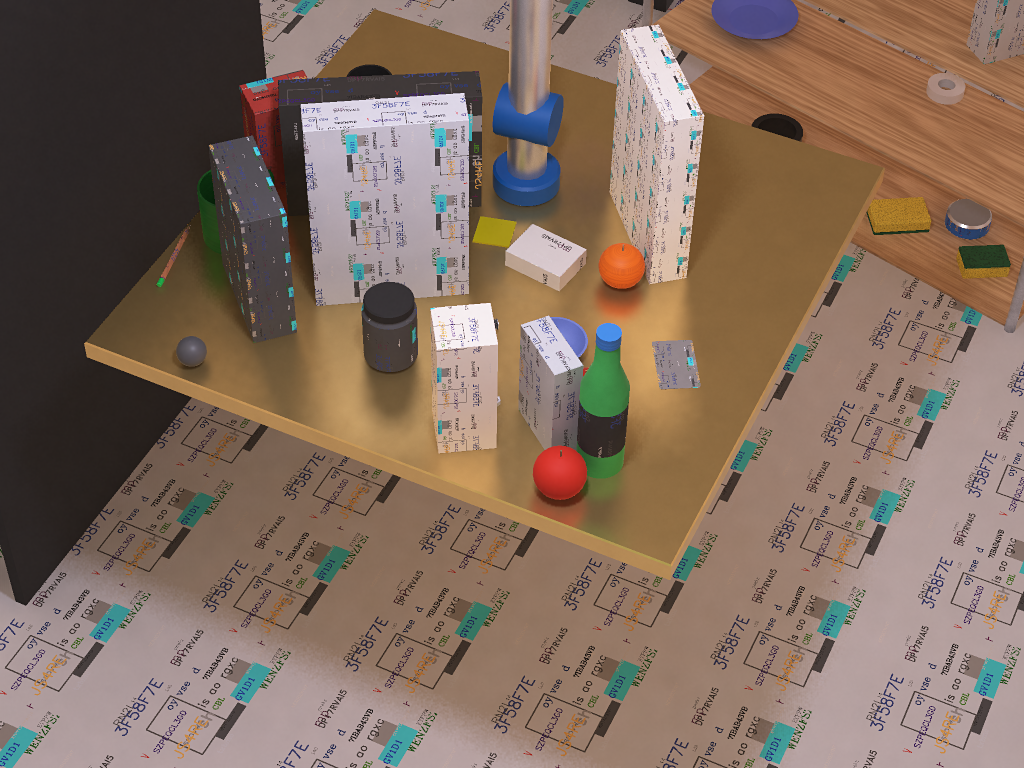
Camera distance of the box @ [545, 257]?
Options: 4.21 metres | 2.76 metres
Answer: 2.76 metres
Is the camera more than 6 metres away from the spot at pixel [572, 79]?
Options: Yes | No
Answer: No
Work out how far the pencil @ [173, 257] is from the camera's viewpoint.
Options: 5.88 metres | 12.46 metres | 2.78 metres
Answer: 2.78 metres
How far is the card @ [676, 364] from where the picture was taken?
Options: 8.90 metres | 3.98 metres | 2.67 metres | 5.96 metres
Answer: 2.67 metres
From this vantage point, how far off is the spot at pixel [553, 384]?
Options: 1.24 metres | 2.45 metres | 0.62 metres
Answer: 2.45 metres
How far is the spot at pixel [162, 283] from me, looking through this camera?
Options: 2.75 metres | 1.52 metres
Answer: 2.75 metres
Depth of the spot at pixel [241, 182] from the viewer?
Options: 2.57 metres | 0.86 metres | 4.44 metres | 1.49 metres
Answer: 2.57 metres
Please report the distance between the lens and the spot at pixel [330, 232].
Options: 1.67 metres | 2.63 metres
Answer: 2.63 metres
